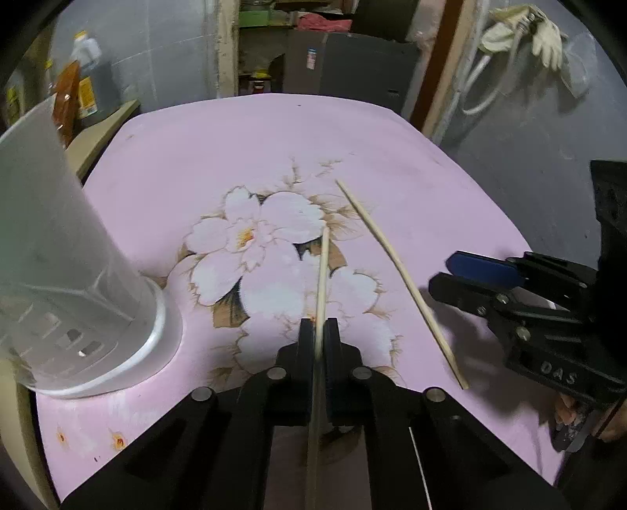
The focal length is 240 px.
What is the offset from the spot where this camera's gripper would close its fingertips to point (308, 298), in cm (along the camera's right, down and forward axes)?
(-0.3, -1.6, 0.6)

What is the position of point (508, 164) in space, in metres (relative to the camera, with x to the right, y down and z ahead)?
(0.644, -0.332, 0.554)

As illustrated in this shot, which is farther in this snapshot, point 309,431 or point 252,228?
point 252,228

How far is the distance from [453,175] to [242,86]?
1.630m

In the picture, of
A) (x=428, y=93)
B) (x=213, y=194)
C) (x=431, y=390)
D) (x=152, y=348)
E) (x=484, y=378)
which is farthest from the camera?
(x=428, y=93)

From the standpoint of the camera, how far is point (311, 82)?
0.823 metres

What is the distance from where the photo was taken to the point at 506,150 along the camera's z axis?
540 millimetres

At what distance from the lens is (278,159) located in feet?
0.678

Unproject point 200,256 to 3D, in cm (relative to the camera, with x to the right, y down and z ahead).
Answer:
(-7.4, -0.5, 14.3)

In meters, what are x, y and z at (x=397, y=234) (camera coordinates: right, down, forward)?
(0.063, -0.023, 0.176)

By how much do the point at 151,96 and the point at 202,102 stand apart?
0.290m

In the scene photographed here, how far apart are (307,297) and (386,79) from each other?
115.9 cm

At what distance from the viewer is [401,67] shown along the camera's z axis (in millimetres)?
780

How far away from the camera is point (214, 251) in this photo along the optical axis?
0.479 feet

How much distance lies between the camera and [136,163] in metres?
0.192

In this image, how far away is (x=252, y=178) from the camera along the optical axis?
187 millimetres

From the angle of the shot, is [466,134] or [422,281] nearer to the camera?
[422,281]

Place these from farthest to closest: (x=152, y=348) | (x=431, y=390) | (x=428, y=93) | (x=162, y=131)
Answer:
(x=428, y=93)
(x=162, y=131)
(x=152, y=348)
(x=431, y=390)

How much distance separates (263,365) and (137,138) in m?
0.318

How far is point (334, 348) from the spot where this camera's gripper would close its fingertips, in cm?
3.6

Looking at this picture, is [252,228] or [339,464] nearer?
[339,464]

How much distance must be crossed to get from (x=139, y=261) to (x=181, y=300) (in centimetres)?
4.9

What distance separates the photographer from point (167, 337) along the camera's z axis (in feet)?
0.340

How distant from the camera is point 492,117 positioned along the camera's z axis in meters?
0.538

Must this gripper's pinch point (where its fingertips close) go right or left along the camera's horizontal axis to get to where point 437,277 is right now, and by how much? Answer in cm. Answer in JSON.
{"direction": "right", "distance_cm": 7.3}

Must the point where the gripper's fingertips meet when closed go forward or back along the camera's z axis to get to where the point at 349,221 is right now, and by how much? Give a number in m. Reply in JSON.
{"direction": "forward", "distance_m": 0.047}

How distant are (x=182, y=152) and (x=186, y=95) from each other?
0.400 meters
